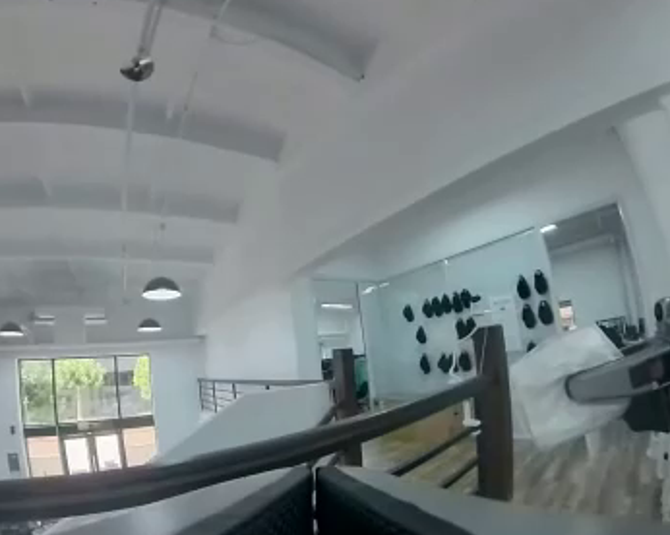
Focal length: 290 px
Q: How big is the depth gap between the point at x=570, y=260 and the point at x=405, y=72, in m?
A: 3.01
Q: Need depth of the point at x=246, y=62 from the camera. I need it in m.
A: 2.36
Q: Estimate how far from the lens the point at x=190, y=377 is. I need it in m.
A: 6.20
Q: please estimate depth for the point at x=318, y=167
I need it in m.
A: 2.93
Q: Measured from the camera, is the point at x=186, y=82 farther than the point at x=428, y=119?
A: Yes.
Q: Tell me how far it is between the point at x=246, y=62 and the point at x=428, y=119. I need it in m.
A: 1.67
